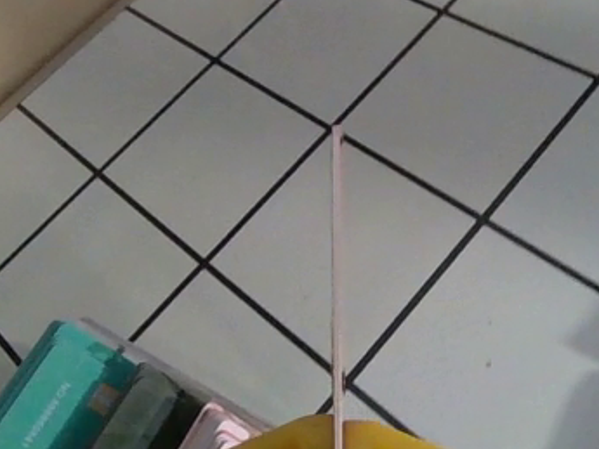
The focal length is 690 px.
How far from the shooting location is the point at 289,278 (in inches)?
13.29

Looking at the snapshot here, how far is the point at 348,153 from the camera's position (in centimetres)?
36.4

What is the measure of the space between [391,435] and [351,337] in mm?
230

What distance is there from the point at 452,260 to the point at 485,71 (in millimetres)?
113

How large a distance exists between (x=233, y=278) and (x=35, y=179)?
156mm

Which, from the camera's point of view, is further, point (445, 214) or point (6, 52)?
point (6, 52)

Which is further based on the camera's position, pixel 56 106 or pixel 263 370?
pixel 56 106

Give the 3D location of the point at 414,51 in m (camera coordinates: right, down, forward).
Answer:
(0.065, -0.099, 0.386)

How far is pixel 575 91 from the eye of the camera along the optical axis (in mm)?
343

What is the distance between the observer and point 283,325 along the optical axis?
0.33 metres

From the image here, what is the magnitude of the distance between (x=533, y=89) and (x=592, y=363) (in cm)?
14.7

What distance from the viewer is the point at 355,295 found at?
322 mm

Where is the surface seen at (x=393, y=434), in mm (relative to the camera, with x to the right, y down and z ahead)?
(12, 26, 86)

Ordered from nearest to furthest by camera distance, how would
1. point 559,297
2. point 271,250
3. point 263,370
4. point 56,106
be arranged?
point 559,297
point 263,370
point 271,250
point 56,106

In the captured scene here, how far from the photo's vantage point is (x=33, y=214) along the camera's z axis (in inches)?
15.96

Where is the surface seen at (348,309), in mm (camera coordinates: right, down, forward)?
(23, 39, 320)

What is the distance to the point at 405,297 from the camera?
1.036 feet

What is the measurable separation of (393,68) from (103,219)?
184mm

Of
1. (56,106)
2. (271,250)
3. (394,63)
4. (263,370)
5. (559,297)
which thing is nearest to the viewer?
(559,297)

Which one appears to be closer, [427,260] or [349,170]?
[427,260]

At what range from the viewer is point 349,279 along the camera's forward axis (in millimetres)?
327

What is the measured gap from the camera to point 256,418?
0.30m
